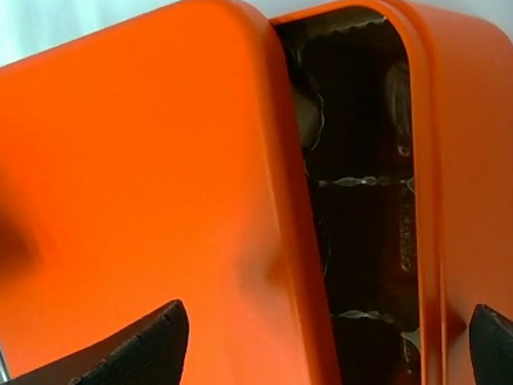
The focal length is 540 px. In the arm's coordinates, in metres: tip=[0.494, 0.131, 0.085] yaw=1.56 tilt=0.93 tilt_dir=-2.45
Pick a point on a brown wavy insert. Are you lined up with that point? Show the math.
Brown wavy insert: at (349, 60)
Going straight down, the gripper lands at: (447, 272)
Offset right in the picture ≈ -0.018 m
Offset up in the picture ≈ 0.073 m
Picture right, in the arm's axes = (cos(yaw), sin(yaw)) = (cos(1.56), sin(1.56)) = (0.011, 1.000)
Picture up, in the arm's axes = (-sin(yaw), cos(yaw)) = (-1.000, 0.011)
Move = offset right × picture right + offset up × picture up = -0.018 × (0.011, 1.000) + 0.073 × (-1.000, 0.011) = (-0.073, -0.017) m
Goal = tip + move = (0.494, 0.131) + (-0.073, -0.017) = (0.421, 0.114) m
Length of the move = √((-0.073)² + (-0.017)²) = 0.075 m
Lined up (within 0.02 m)? 0.075 ≥ 0.02, so no
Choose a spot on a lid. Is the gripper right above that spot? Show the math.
Lid: at (125, 170)
Going straight down, the gripper lands at: (447, 272)
Offset right in the picture ≈ -0.073 m
Offset up in the picture ≈ 0.038 m
Picture right, in the arm's axes = (cos(yaw), sin(yaw)) = (cos(1.56), sin(1.56)) = (0.011, 1.000)
Picture up, in the arm's axes = (-sin(yaw), cos(yaw)) = (-1.000, 0.011)
Move = offset right × picture right + offset up × picture up = -0.073 × (0.011, 1.000) + 0.038 × (-1.000, 0.011) = (-0.039, -0.073) m
Goal = tip + move = (0.494, 0.131) + (-0.039, -0.073) = (0.455, 0.058) m
Length of the move = √((-0.039)² + (-0.073)²) = 0.083 m
Lined up (within 0.02 m)? 0.083 ≥ 0.02, so no
